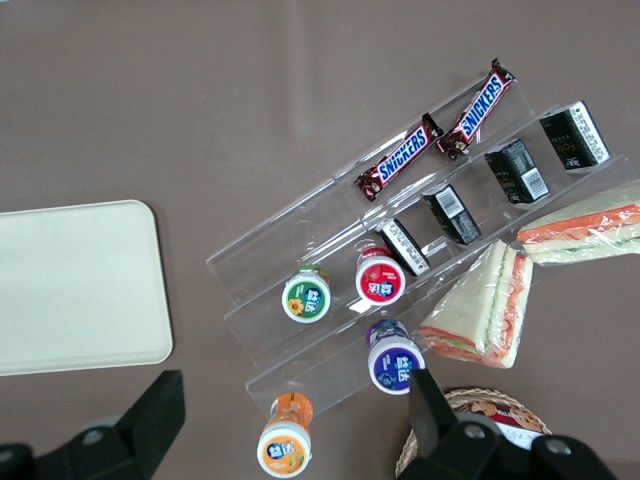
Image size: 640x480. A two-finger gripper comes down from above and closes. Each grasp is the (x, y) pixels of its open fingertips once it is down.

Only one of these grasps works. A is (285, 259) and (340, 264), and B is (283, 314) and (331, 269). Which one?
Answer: B

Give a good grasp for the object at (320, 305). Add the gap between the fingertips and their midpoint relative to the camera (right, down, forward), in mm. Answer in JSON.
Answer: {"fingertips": [[278, 282], [337, 303]], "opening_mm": 75, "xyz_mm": [-20, 63, 464]}

